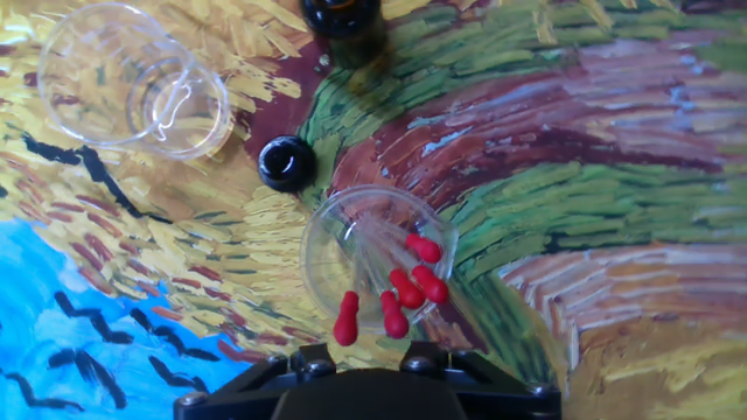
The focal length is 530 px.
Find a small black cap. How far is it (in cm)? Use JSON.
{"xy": [286, 155], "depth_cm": 39.4}
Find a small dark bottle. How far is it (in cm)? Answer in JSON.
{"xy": [346, 21], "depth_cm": 33.6}
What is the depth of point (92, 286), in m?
0.42
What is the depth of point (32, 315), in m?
0.42
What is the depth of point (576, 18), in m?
0.41
